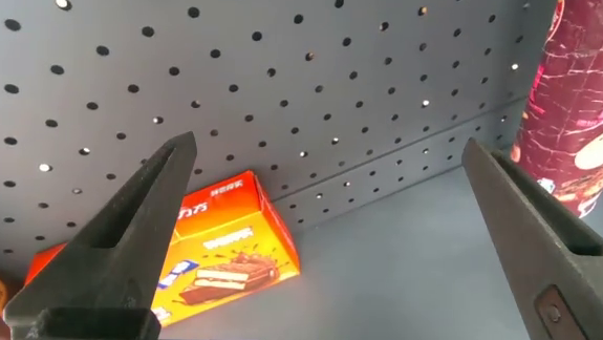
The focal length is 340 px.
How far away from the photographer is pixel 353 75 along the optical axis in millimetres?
231

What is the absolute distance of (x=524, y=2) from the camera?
22.8 centimetres

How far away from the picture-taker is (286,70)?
215mm

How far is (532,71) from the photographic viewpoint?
0.901 ft

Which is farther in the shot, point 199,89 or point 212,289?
point 212,289

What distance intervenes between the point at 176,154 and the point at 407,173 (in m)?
0.248

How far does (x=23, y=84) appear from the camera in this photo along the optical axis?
17.7 centimetres

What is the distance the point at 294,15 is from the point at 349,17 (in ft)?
0.112

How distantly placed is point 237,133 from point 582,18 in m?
0.201

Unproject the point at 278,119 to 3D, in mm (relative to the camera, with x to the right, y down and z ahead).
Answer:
(-15, -35, 238)

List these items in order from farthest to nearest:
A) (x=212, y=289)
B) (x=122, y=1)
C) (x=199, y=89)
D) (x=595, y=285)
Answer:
1. (x=212, y=289)
2. (x=199, y=89)
3. (x=122, y=1)
4. (x=595, y=285)

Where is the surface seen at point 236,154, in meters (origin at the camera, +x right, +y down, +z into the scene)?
(-0.046, -0.011, 0.249)

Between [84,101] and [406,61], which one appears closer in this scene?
[84,101]

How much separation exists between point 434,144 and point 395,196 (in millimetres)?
62

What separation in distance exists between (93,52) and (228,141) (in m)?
0.093

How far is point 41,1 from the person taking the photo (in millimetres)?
155

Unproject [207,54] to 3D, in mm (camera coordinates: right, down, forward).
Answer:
(-53, -65, 193)

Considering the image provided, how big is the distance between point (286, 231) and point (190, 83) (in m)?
0.160

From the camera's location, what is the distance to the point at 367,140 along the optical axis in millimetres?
275

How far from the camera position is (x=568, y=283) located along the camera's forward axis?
7.7 centimetres

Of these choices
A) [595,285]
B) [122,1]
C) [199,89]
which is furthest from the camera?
[199,89]

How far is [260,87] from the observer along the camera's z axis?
0.714ft

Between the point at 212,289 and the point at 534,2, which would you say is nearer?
the point at 534,2
